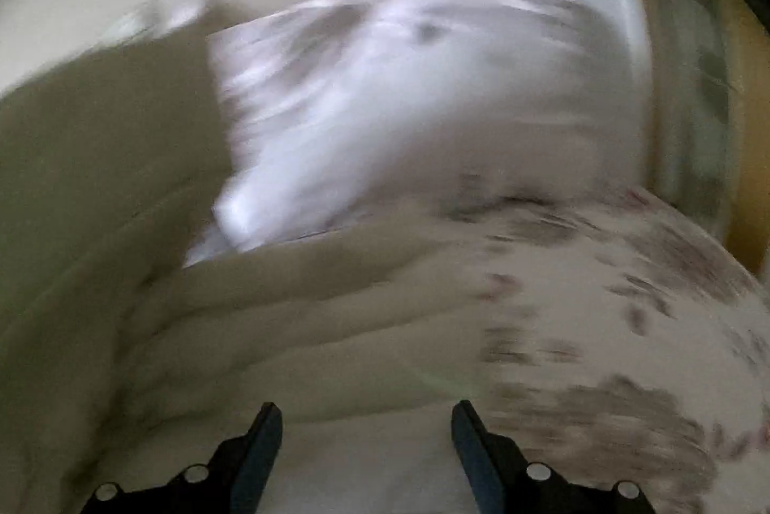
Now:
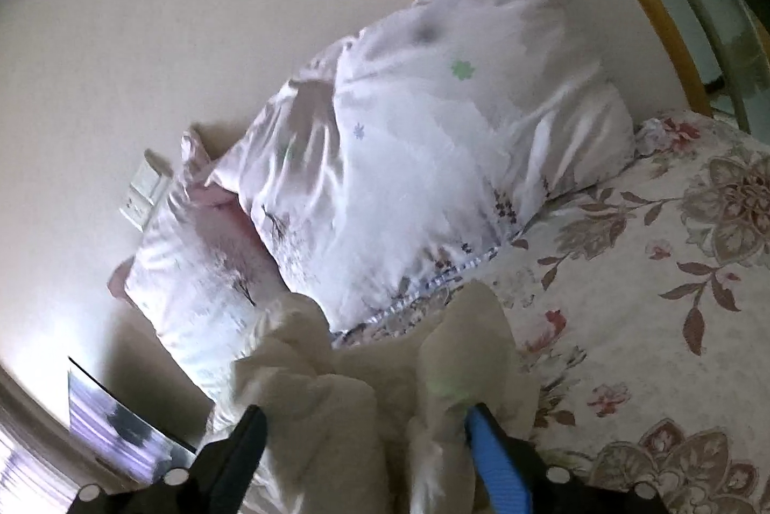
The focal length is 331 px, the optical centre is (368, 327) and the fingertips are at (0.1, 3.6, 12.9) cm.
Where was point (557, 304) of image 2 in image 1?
[505, 270]
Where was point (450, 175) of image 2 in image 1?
[442, 131]
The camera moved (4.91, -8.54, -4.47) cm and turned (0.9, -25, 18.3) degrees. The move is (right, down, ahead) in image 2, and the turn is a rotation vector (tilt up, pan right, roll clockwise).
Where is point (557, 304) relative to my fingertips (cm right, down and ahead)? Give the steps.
In image 1: (505, 270)
Lens distortion: too large to triangulate
Depth by eye ≈ 25.7 cm
Right of the camera ≈ 16.7 cm
Down from the camera ≈ -2.0 cm
From the fingertips = (right, down, depth) − fingertips = (16.7, -2.0, 25.7) − (0.1, 3.6, 12.9) = (16.6, -5.6, 12.8) cm
Is that point where the fingertips would close? no
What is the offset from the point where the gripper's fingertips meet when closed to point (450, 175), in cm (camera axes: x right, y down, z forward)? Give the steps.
In image 1: (442, 131)
Lens distortion: too large to triangulate
Depth by eye ≈ 30.2 cm
Right of the camera ≈ 8.3 cm
Down from the camera ≈ -15.3 cm
From the fingertips = (right, down, depth) − fingertips = (8.3, -15.3, 30.2) − (0.1, 3.6, 12.9) = (8.2, -18.9, 17.3) cm
Is that point where the fingertips would close? no
